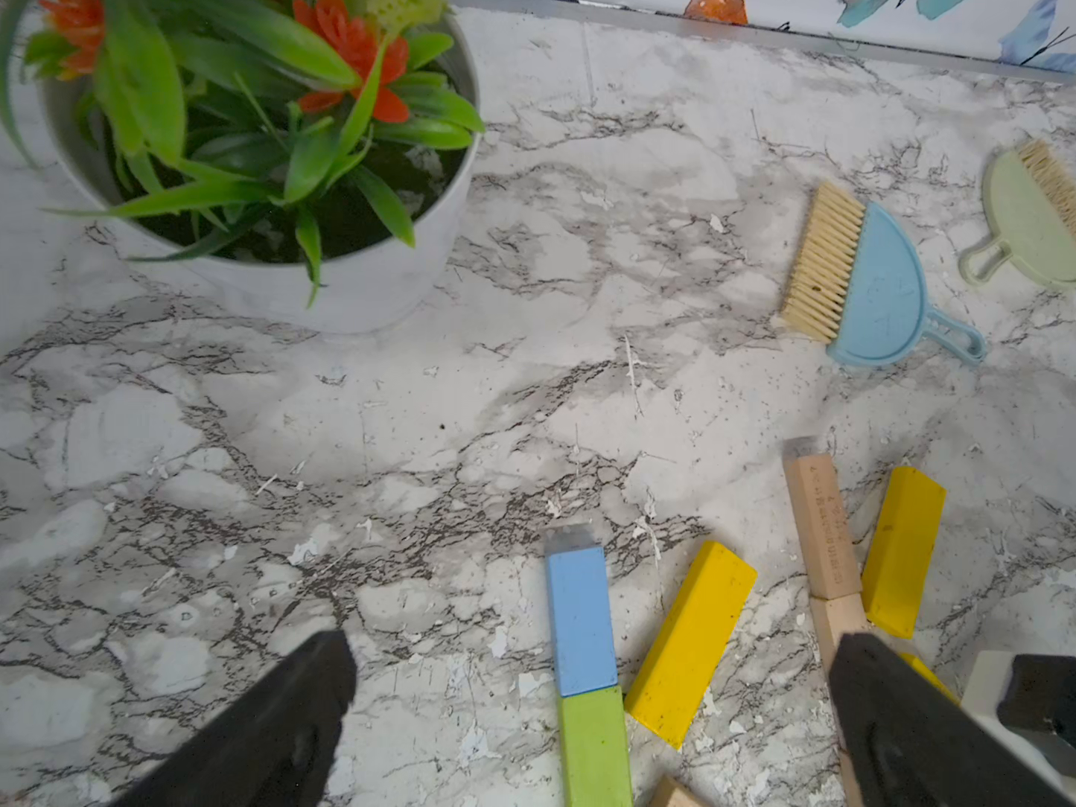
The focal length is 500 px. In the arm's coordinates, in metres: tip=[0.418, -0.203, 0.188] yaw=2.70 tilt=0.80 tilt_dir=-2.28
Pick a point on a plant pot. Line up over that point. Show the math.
Plant pot: at (361, 286)
Spot straight below the gripper: (497, 578)
Offset right in the image: about -0.064 m
Offset up in the image: about 0.099 m
Image right, in the arm's axes = (cos(yaw), sin(yaw)) = (cos(2.70), sin(2.70)) = (-0.904, 0.427)
Image up, in the arm's axes = (-sin(yaw), cos(yaw)) = (-0.427, -0.904)
Move = offset right * image right + offset up * image up = -0.064 * (-0.904, 0.427) + 0.099 * (-0.427, -0.904) = (0.016, -0.117) m
Goal = tip + move = (0.418, -0.203) + (0.016, -0.117) = (0.434, -0.320) m
Distance to move = sqrt(0.016^2 + (-0.117)^2) = 0.118 m
Lined up to begin with (within 0.02 m)? 0.118 >= 0.02, so no
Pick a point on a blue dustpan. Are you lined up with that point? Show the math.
Blue dustpan: at (880, 293)
Spot straight below the gripper: (497, 578)
Offset right in the image: about 0.257 m
Offset up in the image: about 0.172 m
Image right, in the arm's axes = (cos(yaw), sin(yaw)) = (cos(2.70), sin(2.70)) = (-0.904, 0.427)
Image up, in the arm's axes = (-sin(yaw), cos(yaw)) = (-0.427, -0.904)
Move = offset right * image right + offset up * image up = 0.257 * (-0.904, 0.427) + 0.172 * (-0.427, -0.904) = (-0.306, -0.046) m
Goal = tip + move = (0.418, -0.203) + (-0.306, -0.046) = (0.112, -0.249) m
Distance to move = sqrt((-0.306)^2 + (-0.046)^2) = 0.309 m
Lined up (within 0.02 m)? 0.309 >= 0.02, so no
